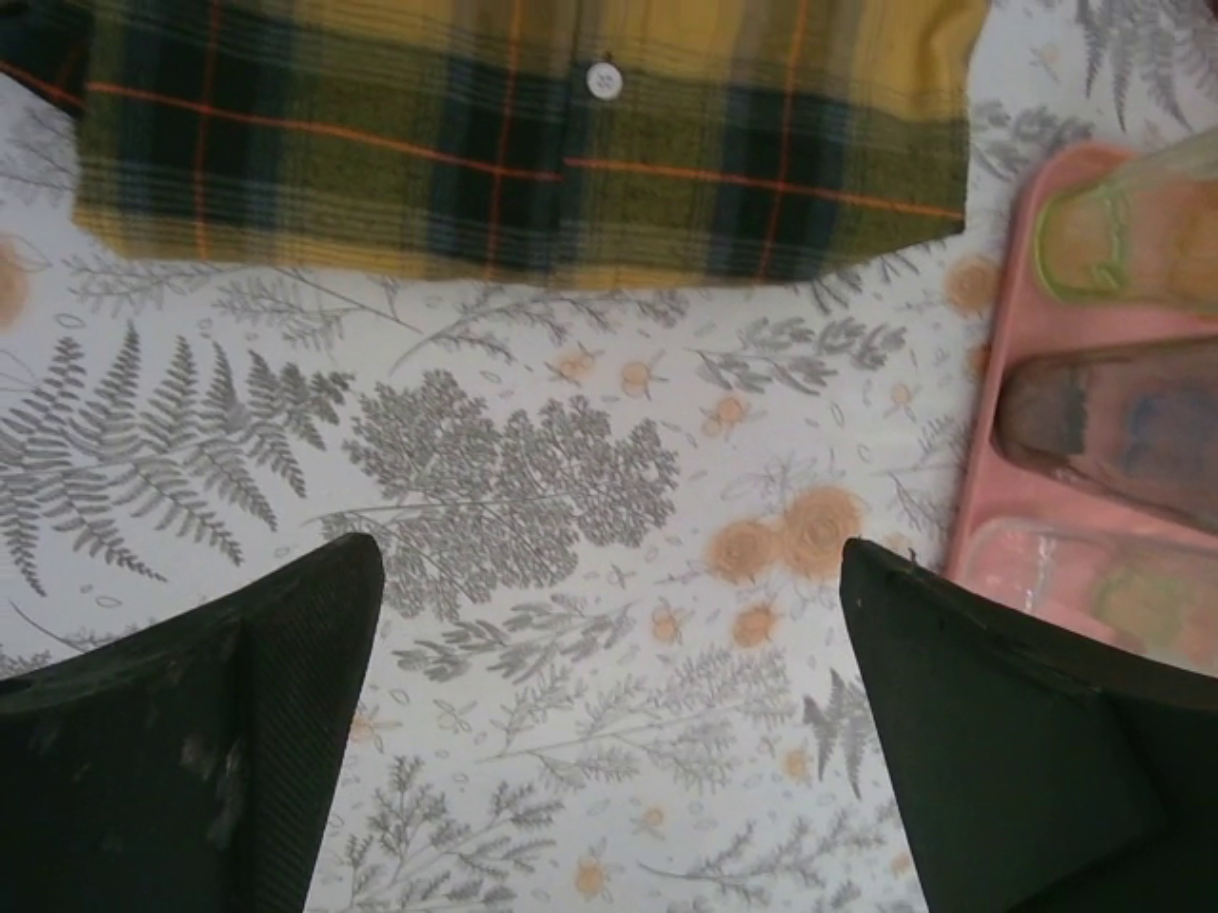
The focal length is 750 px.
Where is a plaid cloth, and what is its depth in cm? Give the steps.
Location: (781, 141)
Opposite edges: (78, 143), (965, 143)
Size in the image = 965 - 78 = 887 px
True size ~ 32.0 cm
Distance = focal length * true size / size in the image = 750 * 32.0 / 887 = 27.1 cm
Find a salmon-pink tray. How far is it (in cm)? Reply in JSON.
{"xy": [1034, 324], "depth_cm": 36.8}
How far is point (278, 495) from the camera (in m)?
0.30
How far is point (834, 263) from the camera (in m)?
0.30
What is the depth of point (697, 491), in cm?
34.7
